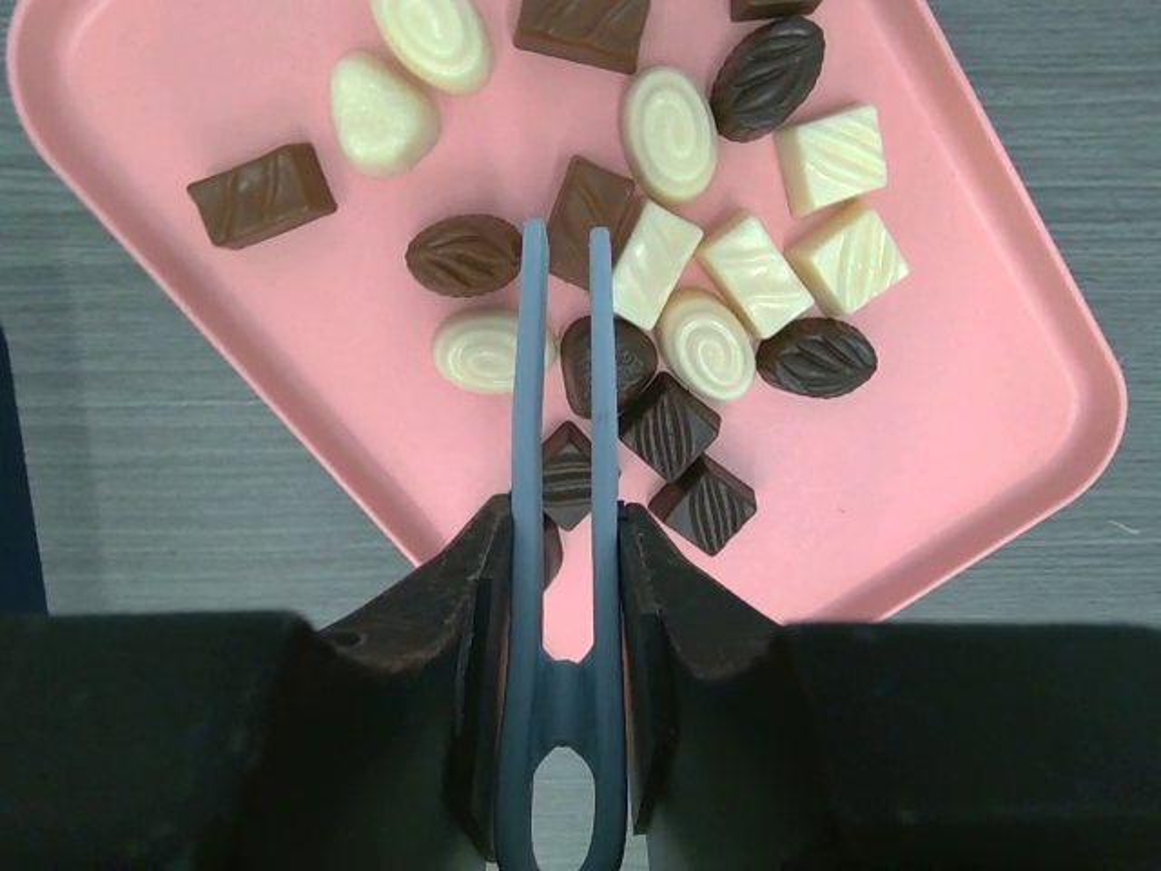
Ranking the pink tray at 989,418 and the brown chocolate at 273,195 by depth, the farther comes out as the pink tray.
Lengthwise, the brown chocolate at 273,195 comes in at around 3.5 cm.
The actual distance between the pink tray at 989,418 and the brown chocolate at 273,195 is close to 23.4 cm.
